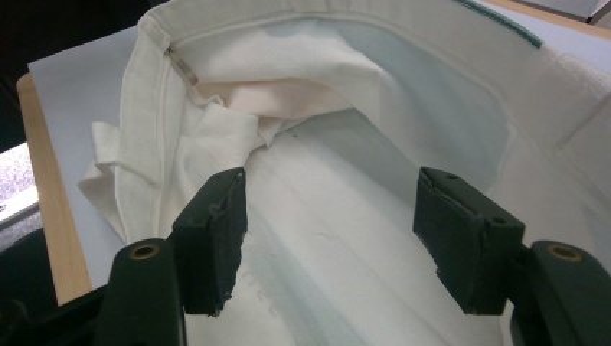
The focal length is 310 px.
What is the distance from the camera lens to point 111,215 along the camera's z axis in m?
0.219

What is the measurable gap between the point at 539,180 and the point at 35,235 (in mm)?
472

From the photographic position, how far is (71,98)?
0.359m

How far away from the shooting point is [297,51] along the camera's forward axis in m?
0.215

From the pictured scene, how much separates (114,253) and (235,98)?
0.149m

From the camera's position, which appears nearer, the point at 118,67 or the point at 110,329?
the point at 110,329

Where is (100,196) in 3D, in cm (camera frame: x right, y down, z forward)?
(-13.4, 1.6, 20.4)

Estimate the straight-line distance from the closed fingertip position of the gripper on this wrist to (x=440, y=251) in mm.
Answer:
41

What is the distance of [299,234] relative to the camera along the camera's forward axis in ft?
0.720

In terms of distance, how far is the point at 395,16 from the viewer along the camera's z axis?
0.182 metres

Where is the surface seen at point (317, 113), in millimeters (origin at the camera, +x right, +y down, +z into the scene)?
(11, -49, 260)

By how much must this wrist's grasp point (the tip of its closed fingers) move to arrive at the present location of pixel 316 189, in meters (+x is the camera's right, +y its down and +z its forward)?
(0.000, 0.007, 0.128)

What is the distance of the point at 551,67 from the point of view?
11.1 centimetres

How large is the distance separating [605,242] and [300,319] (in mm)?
146

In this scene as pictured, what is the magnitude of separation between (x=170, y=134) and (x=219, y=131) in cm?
3.6

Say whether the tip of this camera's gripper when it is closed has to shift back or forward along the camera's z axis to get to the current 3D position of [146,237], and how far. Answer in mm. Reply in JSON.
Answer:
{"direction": "forward", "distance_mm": 37}

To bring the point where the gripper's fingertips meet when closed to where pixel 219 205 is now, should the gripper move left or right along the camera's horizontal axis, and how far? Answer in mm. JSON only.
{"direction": "left", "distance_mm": 30}

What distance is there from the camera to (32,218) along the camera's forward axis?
1009mm

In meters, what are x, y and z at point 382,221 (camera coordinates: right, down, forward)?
(0.054, 0.034, 0.219)

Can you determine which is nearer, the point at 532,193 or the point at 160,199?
the point at 532,193

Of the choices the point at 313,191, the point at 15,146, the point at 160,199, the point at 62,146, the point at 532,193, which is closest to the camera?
the point at 532,193

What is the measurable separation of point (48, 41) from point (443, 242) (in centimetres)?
128.4

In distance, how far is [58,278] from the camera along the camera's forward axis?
23.1 cm

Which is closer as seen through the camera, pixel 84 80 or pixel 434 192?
pixel 434 192

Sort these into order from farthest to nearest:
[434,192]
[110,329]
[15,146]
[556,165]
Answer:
[15,146] > [556,165] > [434,192] > [110,329]

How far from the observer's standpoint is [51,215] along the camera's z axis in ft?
0.873

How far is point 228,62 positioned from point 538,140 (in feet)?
0.675
